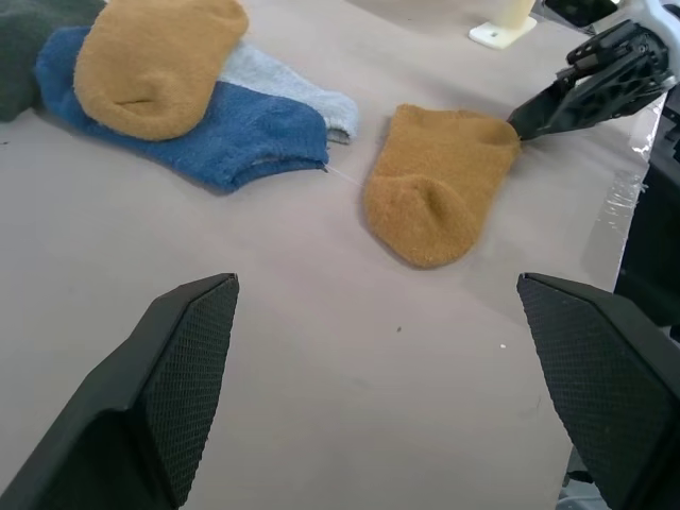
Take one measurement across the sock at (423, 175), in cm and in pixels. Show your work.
True span: about 7.1 cm
Opposite edges: (381, 155), (489, 207)
Span in pixels = sqrt((489 - 381)^2 + (207 - 155)^2) = 120 px
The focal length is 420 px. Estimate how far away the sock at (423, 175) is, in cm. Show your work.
Distance from the camera = focal length * true span / span in pixels = 420 * 7.1 / 120 = 24.9 cm
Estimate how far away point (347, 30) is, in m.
0.397
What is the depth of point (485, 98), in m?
0.349
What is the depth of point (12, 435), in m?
0.126
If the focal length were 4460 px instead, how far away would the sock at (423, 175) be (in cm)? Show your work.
Distance from the camera = focal length * true span / span in pixels = 4460 * 7.1 / 120 = 263.9 cm
